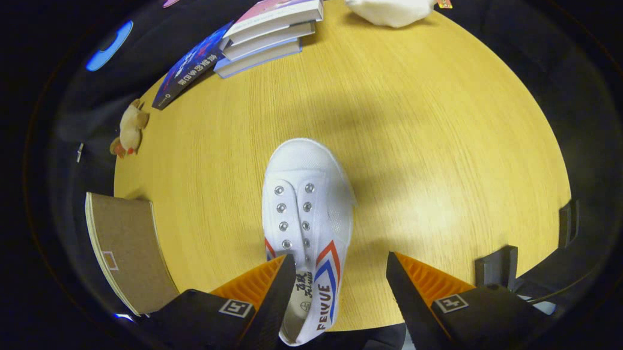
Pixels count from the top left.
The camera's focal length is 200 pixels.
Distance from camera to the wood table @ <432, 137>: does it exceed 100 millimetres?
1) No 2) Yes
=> 2) Yes
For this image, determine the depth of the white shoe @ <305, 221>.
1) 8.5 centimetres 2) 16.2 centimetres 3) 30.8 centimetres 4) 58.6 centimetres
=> 2) 16.2 centimetres
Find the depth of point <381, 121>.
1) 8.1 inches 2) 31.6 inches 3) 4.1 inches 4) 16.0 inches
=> 1) 8.1 inches
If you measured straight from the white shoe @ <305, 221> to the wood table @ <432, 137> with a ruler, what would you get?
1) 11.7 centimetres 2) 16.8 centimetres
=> 2) 16.8 centimetres
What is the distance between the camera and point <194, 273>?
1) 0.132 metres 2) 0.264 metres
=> 2) 0.264 metres
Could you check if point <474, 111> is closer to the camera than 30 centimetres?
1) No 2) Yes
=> 2) Yes
